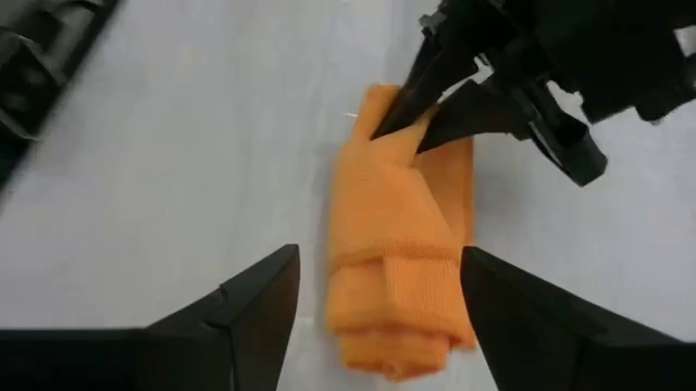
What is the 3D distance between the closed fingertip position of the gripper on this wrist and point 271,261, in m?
0.036

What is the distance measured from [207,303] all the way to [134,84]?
23.0 cm

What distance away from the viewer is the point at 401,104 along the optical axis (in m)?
0.207

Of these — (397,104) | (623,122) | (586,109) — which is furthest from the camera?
(623,122)

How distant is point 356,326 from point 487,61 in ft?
0.502

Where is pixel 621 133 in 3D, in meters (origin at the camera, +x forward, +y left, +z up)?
(0.316, -0.245, 0.058)

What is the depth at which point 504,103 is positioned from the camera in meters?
0.189

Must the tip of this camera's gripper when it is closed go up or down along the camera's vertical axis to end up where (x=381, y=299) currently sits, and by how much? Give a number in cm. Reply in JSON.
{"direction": "down", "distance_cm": 3.0}

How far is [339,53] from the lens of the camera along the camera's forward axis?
0.292 metres

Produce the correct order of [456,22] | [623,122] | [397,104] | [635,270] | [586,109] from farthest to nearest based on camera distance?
[623,122]
[635,270]
[397,104]
[456,22]
[586,109]

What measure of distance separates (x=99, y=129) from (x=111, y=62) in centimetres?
5.6

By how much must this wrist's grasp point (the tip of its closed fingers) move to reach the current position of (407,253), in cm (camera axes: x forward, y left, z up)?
(6.7, -1.8, -1.0)

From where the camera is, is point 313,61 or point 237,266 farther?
point 313,61

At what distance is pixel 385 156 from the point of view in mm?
204

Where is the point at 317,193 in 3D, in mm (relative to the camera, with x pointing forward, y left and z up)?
(230, 22, 2)

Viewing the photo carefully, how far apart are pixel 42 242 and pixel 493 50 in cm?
25.8

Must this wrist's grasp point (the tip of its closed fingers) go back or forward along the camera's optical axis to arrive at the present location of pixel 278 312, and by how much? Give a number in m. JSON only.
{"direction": "back", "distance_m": 0.027}

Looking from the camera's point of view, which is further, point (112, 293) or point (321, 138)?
point (321, 138)

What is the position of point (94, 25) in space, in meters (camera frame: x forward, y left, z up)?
(0.249, 0.183, 0.122)

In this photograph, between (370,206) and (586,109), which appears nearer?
(586,109)

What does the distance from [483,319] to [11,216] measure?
23.9 cm

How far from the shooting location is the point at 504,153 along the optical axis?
0.910ft

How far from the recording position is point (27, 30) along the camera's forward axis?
0.663ft

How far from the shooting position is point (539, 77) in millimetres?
180

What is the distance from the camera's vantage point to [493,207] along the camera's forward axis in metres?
0.253

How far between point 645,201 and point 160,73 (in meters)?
0.387

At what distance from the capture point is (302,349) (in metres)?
0.188
